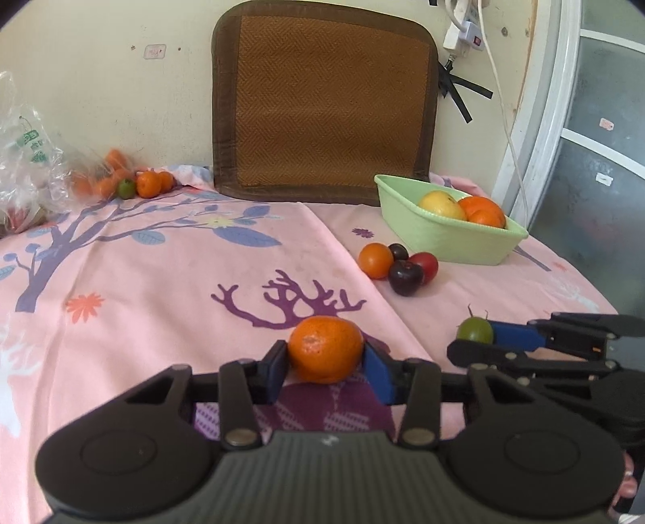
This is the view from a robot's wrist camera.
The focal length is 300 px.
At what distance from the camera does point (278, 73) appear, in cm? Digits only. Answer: 37.5
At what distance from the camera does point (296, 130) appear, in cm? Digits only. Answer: 43.2
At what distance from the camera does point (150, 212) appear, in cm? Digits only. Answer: 30.5
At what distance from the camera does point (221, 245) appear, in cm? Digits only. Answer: 26.2
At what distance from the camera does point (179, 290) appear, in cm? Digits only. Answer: 19.8
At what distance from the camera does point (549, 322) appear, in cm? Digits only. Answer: 16.9
